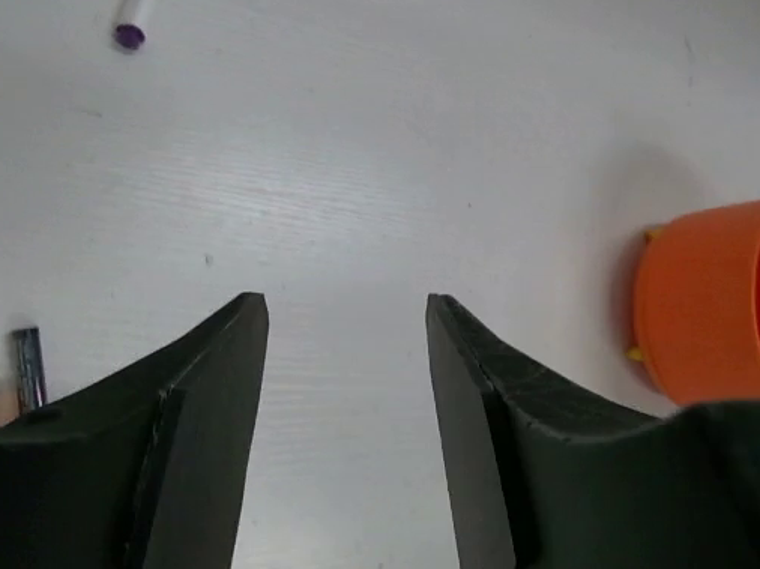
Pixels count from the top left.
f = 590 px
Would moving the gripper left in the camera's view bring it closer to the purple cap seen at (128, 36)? yes
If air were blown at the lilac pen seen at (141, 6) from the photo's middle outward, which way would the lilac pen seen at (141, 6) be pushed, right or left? left
